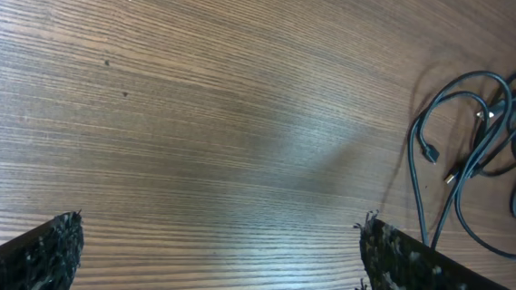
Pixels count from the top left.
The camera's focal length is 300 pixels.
[INFO] remaining stroke from the fingertips to the small plug near x=430, y=152: 24 centimeters.
[INFO] sideways alignment to the small plug near x=430, y=152: Right by 25 centimeters.
